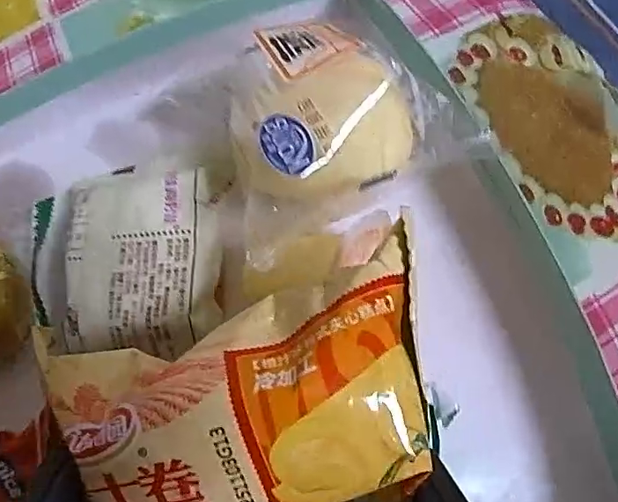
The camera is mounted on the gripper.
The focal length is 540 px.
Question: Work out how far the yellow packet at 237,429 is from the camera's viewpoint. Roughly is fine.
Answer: Maybe 90 millimetres.

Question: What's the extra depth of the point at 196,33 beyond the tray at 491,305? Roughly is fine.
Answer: 34 millimetres behind.

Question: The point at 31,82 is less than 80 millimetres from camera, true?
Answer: no

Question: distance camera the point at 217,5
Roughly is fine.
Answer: Maybe 199 millimetres.

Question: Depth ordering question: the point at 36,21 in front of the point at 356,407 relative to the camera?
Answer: no

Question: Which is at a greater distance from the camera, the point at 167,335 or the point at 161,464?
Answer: Probably the point at 167,335.

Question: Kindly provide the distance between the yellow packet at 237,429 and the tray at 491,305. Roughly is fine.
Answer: approx 109 millimetres

